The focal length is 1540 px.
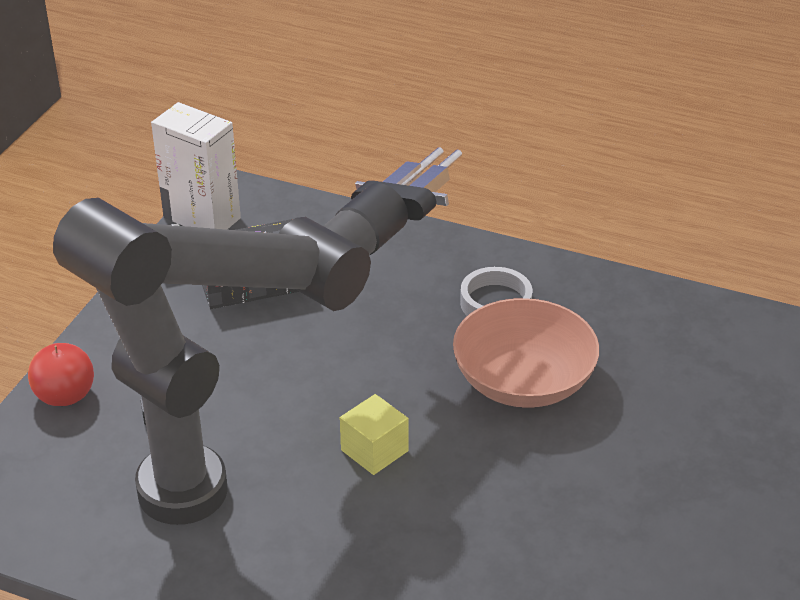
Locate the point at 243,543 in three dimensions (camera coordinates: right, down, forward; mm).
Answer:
(-174, 271, 1720)

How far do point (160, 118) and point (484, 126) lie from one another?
5.254ft

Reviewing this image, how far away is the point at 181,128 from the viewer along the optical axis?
206.1 centimetres

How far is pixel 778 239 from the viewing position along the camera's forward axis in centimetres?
325.7

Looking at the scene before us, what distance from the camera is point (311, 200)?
2209 mm

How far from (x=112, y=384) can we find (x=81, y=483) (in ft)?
0.549

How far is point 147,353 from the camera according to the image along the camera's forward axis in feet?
5.191

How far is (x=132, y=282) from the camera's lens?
148.2 cm

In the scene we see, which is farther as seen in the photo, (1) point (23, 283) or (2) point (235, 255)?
(1) point (23, 283)

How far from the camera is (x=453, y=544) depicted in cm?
171.8

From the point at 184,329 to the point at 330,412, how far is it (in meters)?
0.248

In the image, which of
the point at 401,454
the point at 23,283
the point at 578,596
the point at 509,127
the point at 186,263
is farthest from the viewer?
the point at 509,127

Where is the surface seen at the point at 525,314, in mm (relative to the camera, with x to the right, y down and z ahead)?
(159, 18, 1958)

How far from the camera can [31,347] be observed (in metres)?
3.006

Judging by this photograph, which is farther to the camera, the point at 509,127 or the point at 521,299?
the point at 509,127

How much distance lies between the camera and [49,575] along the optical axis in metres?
1.686

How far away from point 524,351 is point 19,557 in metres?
0.666
